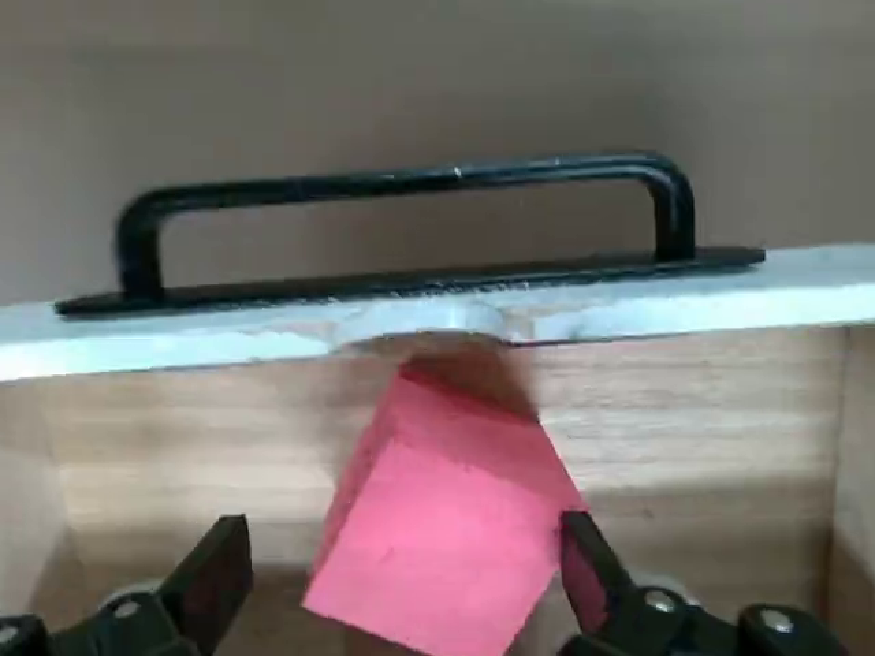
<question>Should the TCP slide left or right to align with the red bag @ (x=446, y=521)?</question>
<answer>right</answer>
